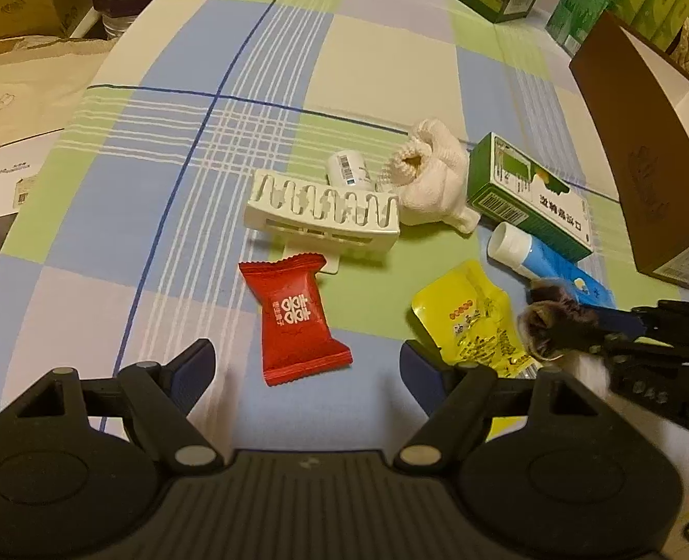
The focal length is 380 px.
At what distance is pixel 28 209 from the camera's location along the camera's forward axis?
0.671 ft

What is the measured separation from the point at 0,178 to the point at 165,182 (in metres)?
0.25

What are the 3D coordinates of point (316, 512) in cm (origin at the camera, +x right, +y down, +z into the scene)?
(-0.3, 3.5, 5.0)

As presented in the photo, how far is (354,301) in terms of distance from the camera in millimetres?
234

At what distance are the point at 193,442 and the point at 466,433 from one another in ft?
0.17

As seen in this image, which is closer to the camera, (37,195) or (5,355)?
(5,355)

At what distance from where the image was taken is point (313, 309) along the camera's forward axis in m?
0.20

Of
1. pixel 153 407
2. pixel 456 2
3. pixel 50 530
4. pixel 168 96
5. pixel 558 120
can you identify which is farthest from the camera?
pixel 456 2

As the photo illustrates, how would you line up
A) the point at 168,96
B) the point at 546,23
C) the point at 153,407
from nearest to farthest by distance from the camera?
1. the point at 153,407
2. the point at 168,96
3. the point at 546,23

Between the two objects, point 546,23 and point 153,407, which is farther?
point 546,23

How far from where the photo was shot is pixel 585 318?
0.712ft

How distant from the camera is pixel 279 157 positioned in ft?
0.87

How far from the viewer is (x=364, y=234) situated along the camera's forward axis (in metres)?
0.21

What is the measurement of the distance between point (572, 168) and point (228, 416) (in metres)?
0.38

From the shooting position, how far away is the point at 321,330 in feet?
0.65

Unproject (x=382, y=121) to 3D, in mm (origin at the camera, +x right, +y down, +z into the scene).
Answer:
(33, -131, 301)

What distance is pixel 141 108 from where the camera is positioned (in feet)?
0.84

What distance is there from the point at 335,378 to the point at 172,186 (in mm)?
165

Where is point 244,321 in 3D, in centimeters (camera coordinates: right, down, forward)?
(-5.7, 2.4, 21.5)

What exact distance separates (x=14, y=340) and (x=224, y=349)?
0.460ft

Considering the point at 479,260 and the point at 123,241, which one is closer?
the point at 123,241

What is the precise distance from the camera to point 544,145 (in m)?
0.34

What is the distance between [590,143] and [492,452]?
0.45 m
